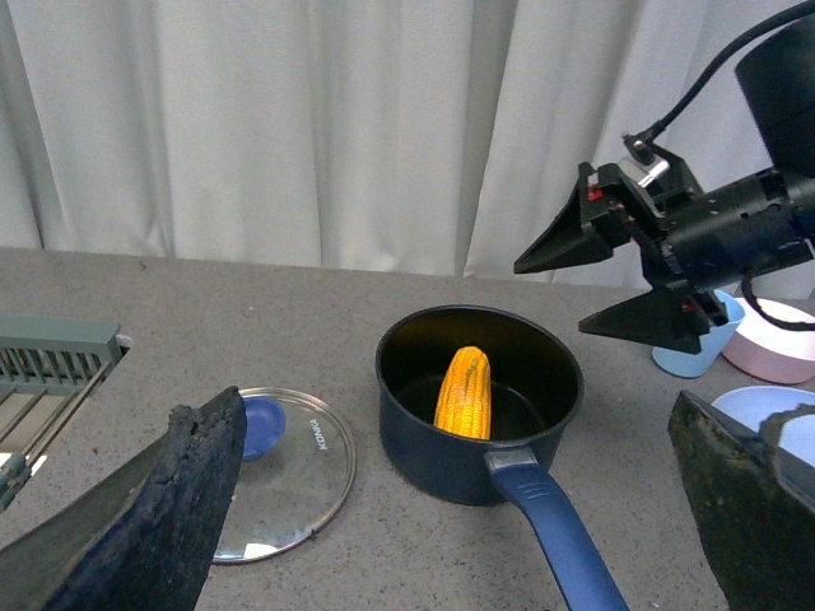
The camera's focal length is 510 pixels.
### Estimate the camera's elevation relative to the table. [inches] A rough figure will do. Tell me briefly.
The camera is 14 inches above the table.

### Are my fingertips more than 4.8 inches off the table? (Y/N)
Y

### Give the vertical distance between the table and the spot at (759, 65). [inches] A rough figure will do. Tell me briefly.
Measured up from the table, the spot at (759, 65) is at 13 inches.

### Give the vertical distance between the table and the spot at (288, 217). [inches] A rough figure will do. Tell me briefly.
Relative to the table, the height of the spot at (288, 217) is 3 inches.

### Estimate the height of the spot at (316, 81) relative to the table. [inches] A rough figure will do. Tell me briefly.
Relative to the table, the height of the spot at (316, 81) is 10 inches.

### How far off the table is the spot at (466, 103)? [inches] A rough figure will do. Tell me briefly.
Relative to the table, the height of the spot at (466, 103) is 9 inches.

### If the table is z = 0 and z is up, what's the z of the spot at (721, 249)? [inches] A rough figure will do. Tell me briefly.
Measured up from the table, the spot at (721, 249) is at 9 inches.

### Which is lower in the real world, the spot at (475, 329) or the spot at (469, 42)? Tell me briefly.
Of the spot at (475, 329) and the spot at (469, 42), the spot at (475, 329) is lower.

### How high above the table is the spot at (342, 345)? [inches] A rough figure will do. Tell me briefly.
The spot at (342, 345) is 0 inches above the table.

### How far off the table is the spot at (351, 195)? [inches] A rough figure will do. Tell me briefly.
Relative to the table, the height of the spot at (351, 195) is 4 inches.

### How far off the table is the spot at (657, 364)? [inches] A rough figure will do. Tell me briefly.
Relative to the table, the height of the spot at (657, 364) is 0 inches.

